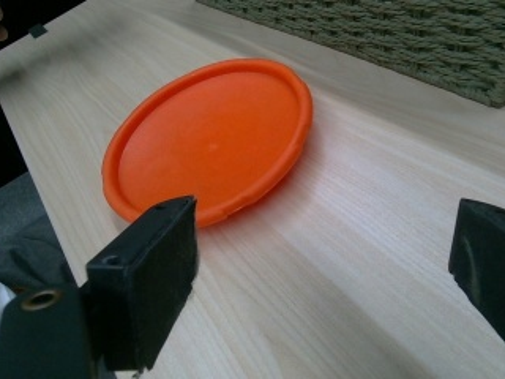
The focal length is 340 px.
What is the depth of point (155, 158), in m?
0.245
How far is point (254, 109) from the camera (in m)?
0.245
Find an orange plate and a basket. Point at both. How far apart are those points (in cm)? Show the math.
Orange plate: pixel (207, 142), depth ≈ 24.5 cm
Basket: pixel (475, 46), depth ≈ 18.7 cm
Offset in the image plane ≈ 16.7 cm
Depth offset = 24.5 - 18.7 = 5.8 cm
Straight-line distance = √(offset in the image plane² + depth offset²) = √(16.7² + 5.8²) = 17.7 cm
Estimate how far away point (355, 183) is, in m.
0.198
